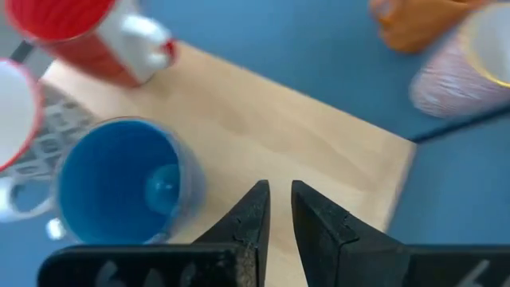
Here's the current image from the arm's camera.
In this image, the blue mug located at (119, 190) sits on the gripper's left.
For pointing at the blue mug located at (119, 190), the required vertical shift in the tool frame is down.
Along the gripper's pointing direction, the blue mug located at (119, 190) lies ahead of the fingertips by 9.4 centimetres.
